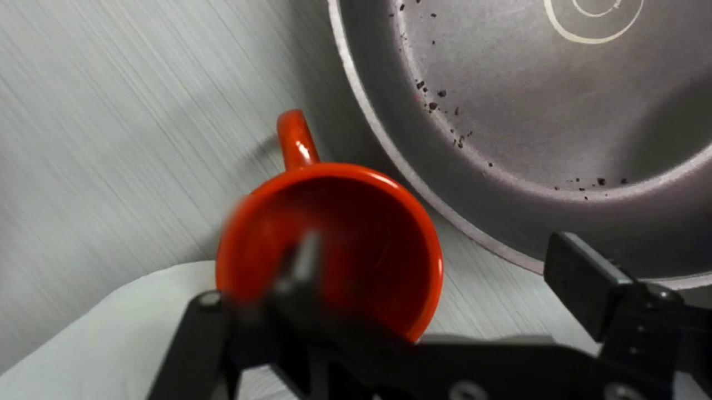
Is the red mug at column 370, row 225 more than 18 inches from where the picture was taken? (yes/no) no
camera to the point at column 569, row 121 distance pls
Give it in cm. 23 centimetres
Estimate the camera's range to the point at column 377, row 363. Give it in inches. 3 inches
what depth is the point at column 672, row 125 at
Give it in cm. 24 centimetres
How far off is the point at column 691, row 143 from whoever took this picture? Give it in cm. 24 centimetres
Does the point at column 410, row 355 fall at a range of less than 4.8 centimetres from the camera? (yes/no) no
